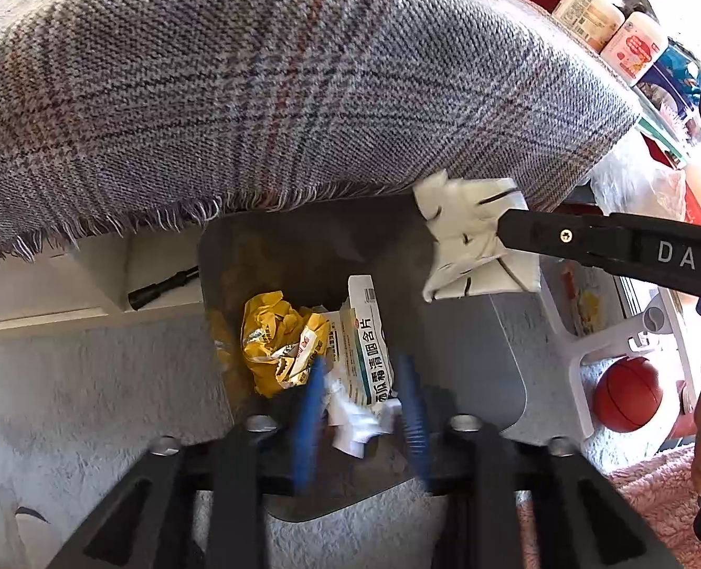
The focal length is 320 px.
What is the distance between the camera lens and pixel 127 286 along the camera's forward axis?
32.2cm

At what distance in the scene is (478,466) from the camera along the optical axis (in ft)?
0.208

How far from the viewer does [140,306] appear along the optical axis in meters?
0.326

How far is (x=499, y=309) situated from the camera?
50.3 cm

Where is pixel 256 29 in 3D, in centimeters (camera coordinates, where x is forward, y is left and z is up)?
(8.6, 3.5, 9.2)

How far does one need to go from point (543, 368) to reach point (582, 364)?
12.3 cm

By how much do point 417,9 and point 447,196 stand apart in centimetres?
9.3

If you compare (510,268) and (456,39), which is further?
(510,268)

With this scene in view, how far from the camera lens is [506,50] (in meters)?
0.112

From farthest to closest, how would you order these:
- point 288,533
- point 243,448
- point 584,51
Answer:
1. point 288,533
2. point 584,51
3. point 243,448

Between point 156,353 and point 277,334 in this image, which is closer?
point 277,334

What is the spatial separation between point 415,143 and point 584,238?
11.3cm

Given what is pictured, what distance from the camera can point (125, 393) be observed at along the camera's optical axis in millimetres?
309

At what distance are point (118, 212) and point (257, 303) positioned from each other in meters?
0.160

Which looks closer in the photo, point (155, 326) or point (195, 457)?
point (195, 457)

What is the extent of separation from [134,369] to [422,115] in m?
0.399

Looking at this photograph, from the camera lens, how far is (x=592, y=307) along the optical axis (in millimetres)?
500

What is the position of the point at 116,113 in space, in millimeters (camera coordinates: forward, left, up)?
(95, 100, 71)

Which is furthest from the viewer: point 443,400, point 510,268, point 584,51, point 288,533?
point 288,533

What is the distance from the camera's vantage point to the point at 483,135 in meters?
0.174

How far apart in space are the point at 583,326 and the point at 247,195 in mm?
641

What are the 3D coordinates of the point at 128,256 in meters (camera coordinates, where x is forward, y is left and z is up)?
(0.332, 0.277, 0.034)

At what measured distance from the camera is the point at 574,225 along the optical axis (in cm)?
10.1
